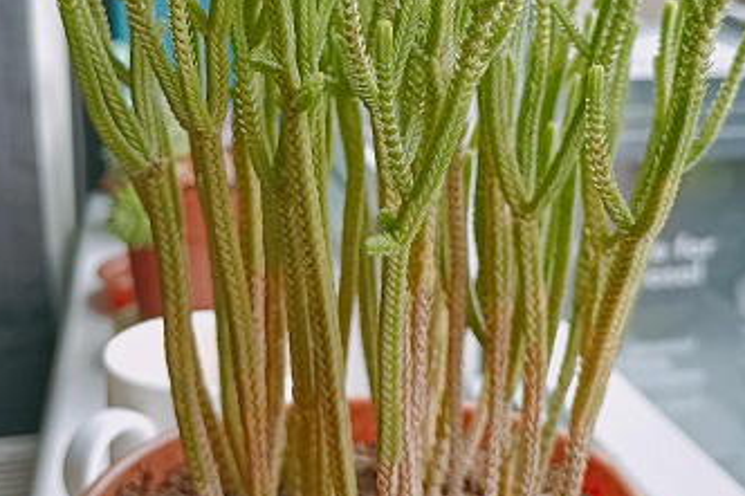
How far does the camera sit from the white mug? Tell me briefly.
Approximately 68.3 cm.

